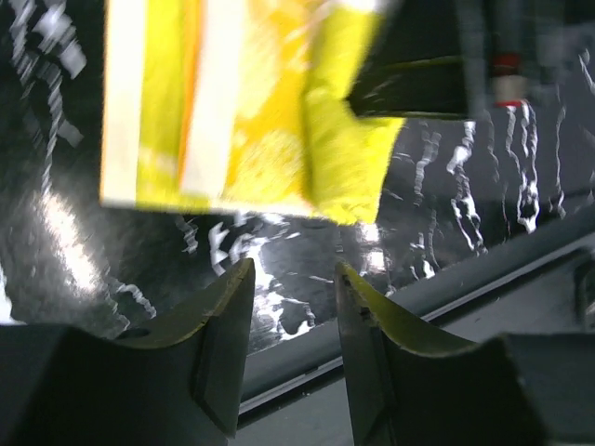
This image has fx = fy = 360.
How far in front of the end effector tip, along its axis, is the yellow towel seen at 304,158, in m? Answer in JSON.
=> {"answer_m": 0.075}
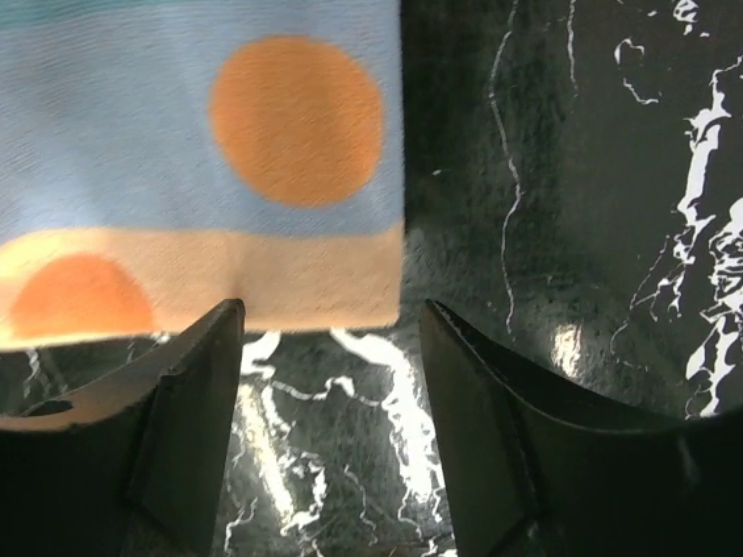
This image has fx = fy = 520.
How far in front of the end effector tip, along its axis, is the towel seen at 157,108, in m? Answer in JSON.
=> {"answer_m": 0.030}
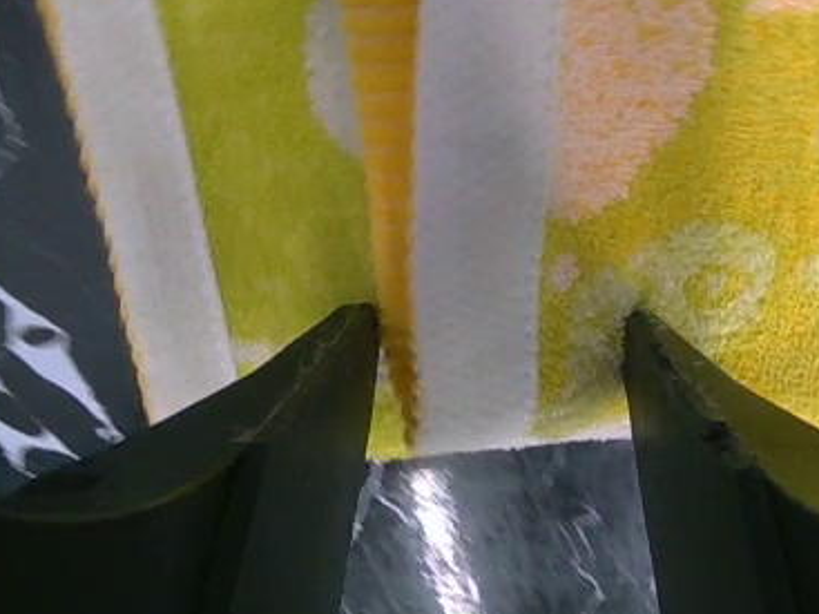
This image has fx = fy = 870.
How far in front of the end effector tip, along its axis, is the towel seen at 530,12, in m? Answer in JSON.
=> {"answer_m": 0.020}
